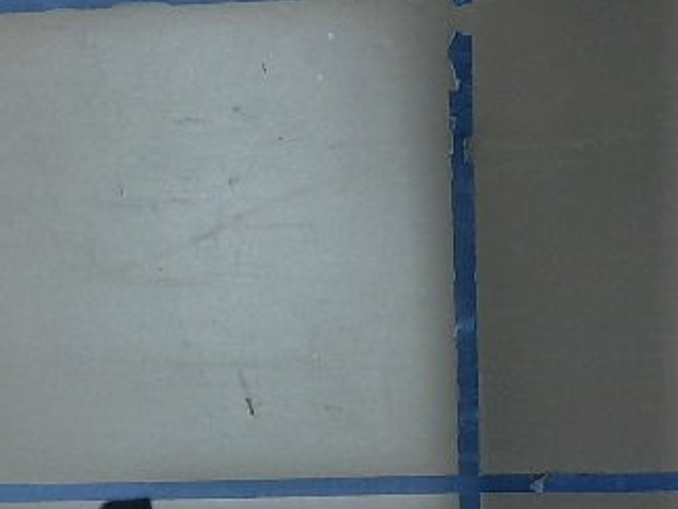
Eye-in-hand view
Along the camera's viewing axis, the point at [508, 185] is 41.7 cm out.
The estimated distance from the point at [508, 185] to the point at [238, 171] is 11.8 cm.
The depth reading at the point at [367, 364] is 45.3 cm.
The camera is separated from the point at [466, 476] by 47.0 cm.
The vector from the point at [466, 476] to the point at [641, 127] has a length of 18.6 cm.
